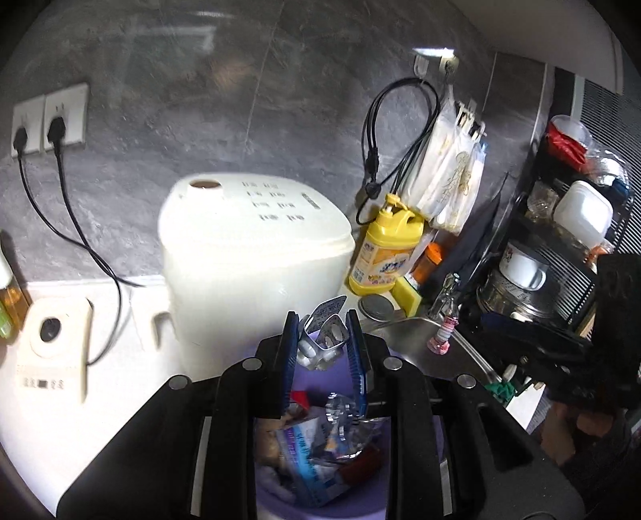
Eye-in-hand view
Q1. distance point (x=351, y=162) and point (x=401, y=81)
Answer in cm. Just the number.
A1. 20.0

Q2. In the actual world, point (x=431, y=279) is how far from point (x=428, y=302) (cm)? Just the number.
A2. 6.5

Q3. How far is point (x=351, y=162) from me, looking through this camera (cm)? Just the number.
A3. 43.8

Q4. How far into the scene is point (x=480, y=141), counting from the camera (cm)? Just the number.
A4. 44.4

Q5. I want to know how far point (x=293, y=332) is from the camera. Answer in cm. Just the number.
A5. 10.8

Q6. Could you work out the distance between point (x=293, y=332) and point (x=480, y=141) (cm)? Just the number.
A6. 60.2

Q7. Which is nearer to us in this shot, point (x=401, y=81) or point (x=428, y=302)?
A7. point (x=401, y=81)

